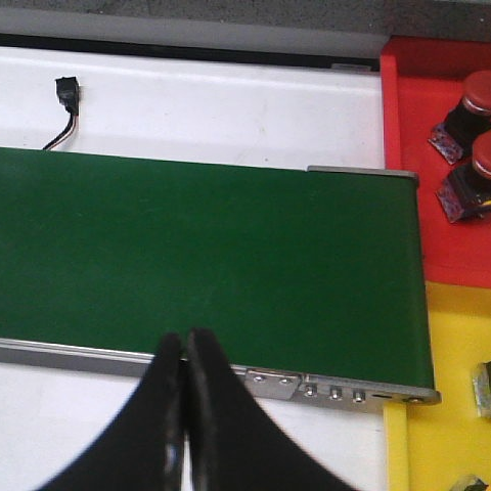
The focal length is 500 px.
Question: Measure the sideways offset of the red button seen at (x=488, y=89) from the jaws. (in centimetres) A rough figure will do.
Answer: 23 centimetres to the right

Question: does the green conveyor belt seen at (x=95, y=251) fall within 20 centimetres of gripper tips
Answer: no

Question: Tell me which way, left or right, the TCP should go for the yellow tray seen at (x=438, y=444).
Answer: right

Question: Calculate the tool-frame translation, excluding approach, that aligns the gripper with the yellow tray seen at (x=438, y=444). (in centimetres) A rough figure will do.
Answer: 17 centimetres to the right, then 18 centimetres down

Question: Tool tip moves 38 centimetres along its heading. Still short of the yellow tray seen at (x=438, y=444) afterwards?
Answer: no

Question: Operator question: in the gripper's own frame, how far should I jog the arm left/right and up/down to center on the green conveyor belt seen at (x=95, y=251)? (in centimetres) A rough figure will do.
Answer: 7 centimetres to the left, then 6 centimetres down

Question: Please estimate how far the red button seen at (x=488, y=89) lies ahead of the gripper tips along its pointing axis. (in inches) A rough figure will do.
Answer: around 12 inches

